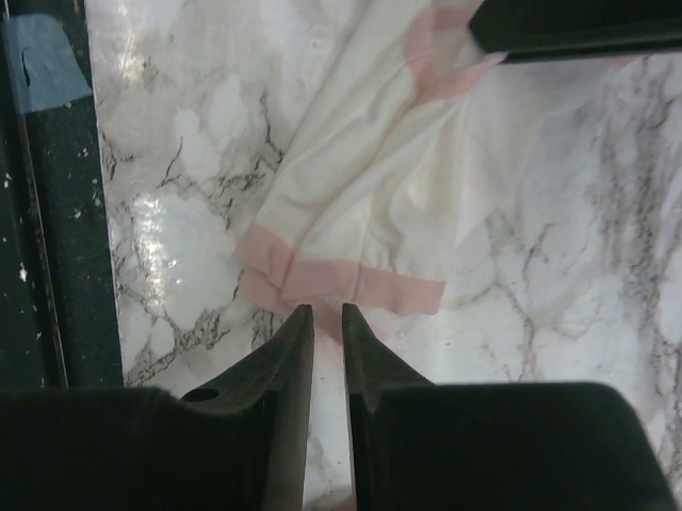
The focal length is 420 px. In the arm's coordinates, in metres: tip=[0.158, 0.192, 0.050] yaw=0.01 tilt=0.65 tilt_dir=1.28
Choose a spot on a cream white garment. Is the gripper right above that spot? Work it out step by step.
Cream white garment: at (416, 135)
Spot straight below the gripper: (323, 305)
Error right in the image ≈ 0.033 m
Error up in the image ≈ 0.061 m
Image right, in the arm's axes = (cos(yaw), sin(yaw)) = (cos(0.01), sin(0.01)) = (1.000, 0.010)
Image up, in the arm's axes = (-sin(yaw), cos(yaw)) = (-0.010, 1.000)
Move = error right · image right + error up · image up = 0.033 · (1.000, 0.010) + 0.061 · (-0.010, 1.000) = (0.032, 0.061) m
New position = tip + move = (0.158, 0.192) + (0.032, 0.061) = (0.190, 0.253) m
Length of the move = √(0.032² + 0.061²) = 0.069 m
Lined up (within 0.02 m)? 0.069 ≥ 0.02, so no
